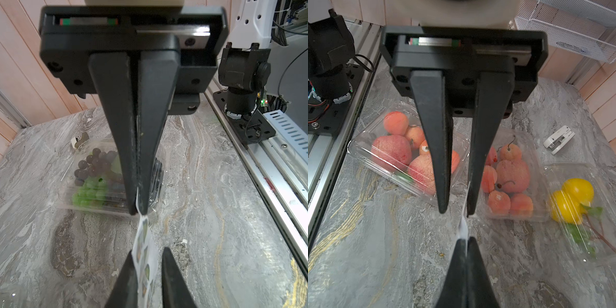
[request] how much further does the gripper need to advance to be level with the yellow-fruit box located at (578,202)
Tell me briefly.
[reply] About 195 mm.
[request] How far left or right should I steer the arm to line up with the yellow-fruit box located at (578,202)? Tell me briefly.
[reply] For the yellow-fruit box located at (578,202): 209 mm to the right.
